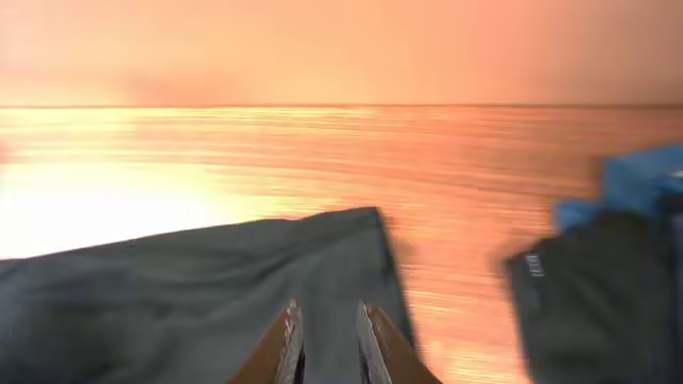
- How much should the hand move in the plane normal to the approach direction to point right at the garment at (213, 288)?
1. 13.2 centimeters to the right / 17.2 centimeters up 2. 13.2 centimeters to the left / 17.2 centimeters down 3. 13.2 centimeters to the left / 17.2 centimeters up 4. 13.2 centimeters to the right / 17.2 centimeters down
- 2.
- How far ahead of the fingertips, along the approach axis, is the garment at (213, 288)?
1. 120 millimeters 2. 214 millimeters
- 2.
